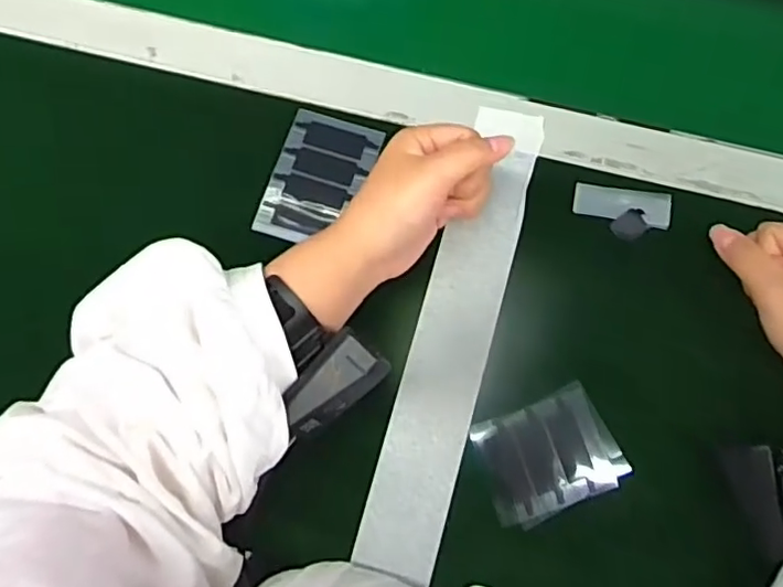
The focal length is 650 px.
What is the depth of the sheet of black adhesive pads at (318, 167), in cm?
45.6
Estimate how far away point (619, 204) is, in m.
0.450
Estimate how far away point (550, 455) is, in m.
0.407
